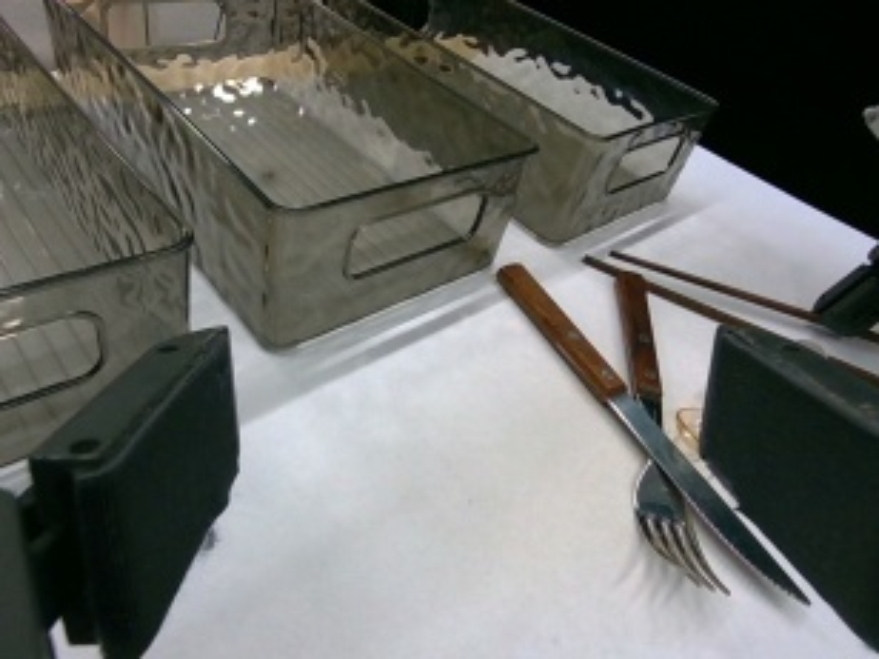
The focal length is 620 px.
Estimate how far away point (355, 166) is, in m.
0.41
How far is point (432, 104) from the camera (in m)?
0.36
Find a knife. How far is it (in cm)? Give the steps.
Location: (606, 383)
Edges: (503, 266), (786, 591)
Apparent span = sqrt((786 - 503)^2 + (591 - 266)^2) = 431 px
Real span ≈ 19.5 cm
Depth = focal length * real span / apparent span = 620 * 19.5 / 431 = 28.1 cm
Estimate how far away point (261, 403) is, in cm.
25.4
